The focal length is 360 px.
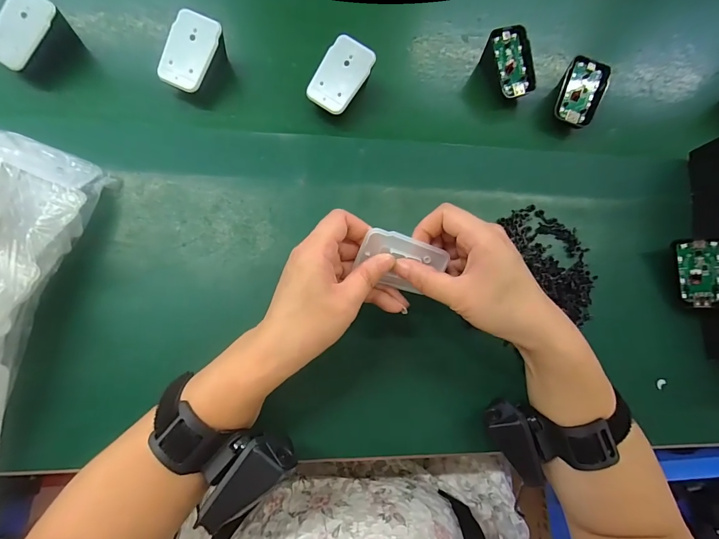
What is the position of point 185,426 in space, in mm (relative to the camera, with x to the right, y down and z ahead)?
(-107, 97, 222)

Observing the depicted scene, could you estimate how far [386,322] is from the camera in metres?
0.33

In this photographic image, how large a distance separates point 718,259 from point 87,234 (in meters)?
0.57

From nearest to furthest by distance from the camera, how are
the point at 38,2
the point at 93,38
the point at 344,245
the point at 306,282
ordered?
the point at 306,282 < the point at 344,245 < the point at 38,2 < the point at 93,38

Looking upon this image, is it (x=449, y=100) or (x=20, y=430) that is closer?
(x=20, y=430)

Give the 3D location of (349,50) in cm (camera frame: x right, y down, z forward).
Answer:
(-0.9, -20.7, 33.4)

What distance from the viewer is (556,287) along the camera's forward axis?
343 millimetres

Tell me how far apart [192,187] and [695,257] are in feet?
1.59

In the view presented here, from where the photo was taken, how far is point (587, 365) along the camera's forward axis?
0.791 ft

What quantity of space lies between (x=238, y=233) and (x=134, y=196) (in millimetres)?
96

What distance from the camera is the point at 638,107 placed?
409 mm

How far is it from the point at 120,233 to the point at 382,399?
273 mm

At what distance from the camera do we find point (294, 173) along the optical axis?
34.0 cm

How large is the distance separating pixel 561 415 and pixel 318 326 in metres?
0.19

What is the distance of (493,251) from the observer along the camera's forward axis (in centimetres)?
23.4

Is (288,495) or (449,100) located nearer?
(288,495)

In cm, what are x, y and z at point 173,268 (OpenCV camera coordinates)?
(-16.3, -0.1, 31.5)

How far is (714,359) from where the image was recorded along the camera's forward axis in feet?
1.15

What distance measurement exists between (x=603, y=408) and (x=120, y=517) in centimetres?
32.3

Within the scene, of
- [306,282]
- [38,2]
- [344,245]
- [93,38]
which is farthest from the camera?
[93,38]

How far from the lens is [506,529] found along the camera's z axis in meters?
0.41

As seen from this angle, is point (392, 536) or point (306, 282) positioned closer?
point (306, 282)

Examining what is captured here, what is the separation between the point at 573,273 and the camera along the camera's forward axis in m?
0.35
